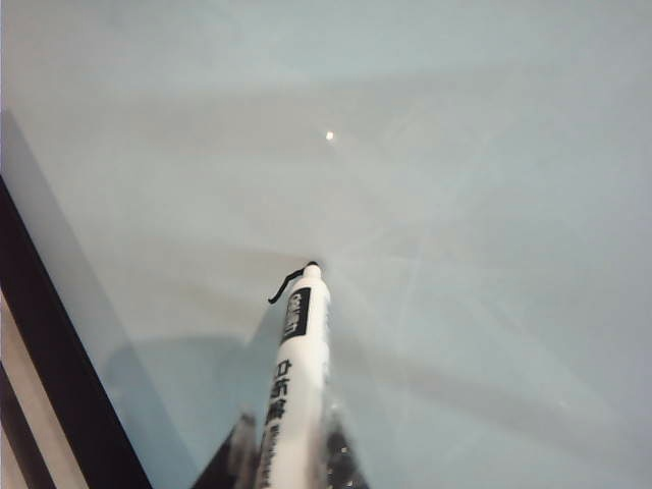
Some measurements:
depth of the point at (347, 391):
7.6 inches
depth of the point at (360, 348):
7.5 inches
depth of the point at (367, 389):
7.5 inches
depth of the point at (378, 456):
7.3 inches
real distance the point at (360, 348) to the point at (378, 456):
1.7 inches
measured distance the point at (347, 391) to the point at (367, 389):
0.3 inches
